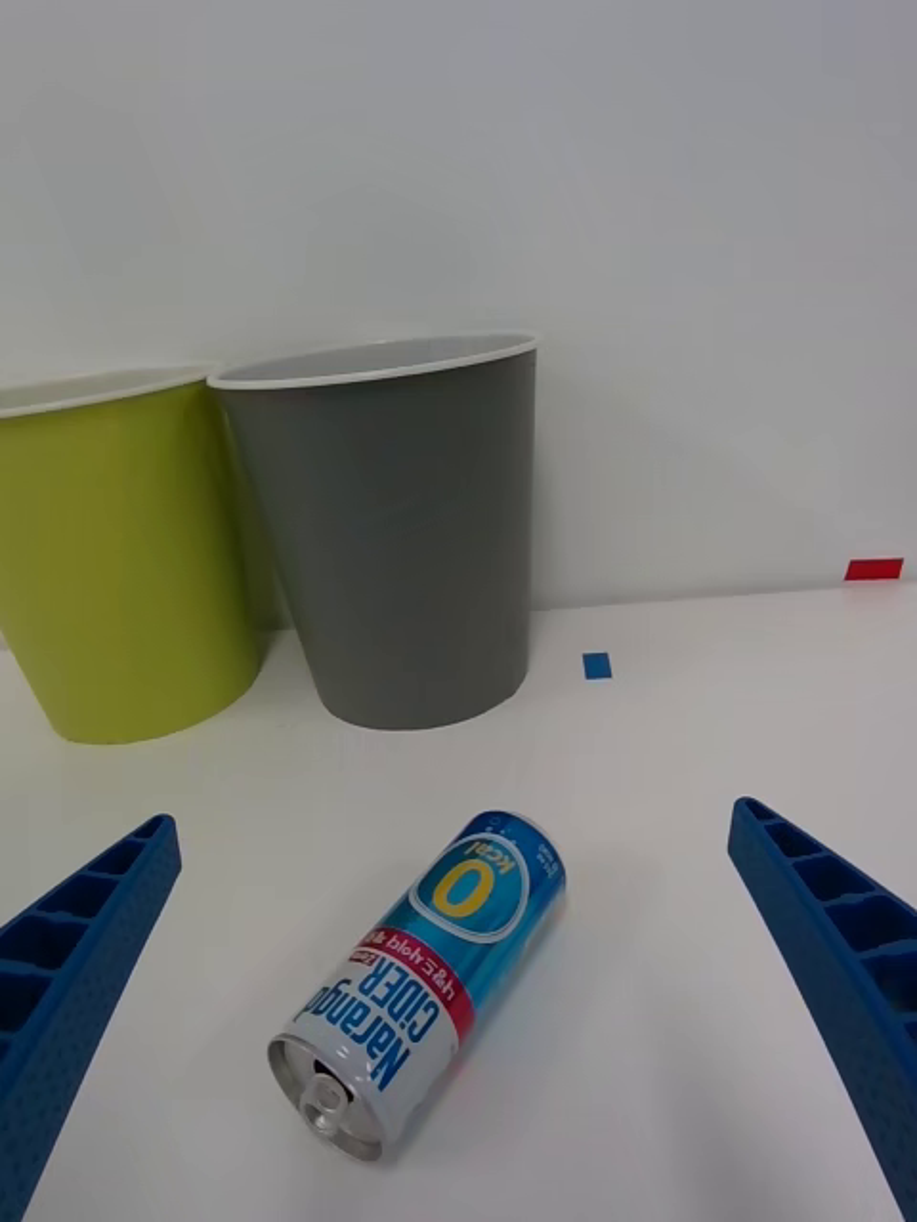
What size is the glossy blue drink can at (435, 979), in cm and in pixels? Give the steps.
Physical size ≈ 13.6 cm
Edges: (308, 1122), (552, 849)
Apparent size = sqrt((552 - 308)^2 + (1122 - 849)^2) = 366 px
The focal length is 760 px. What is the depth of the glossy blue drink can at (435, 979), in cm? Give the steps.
Depth = focal length * physical size / apparent size = 760 * 13.6 / 366 = 28.2 cm
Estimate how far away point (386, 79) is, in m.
0.484
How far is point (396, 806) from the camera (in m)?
0.423
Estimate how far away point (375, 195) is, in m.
0.515
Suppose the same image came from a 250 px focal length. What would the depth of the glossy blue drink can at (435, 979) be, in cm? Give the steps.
Depth = focal length * physical size / apparent size = 250 * 13.6 / 366 = 9.3 cm
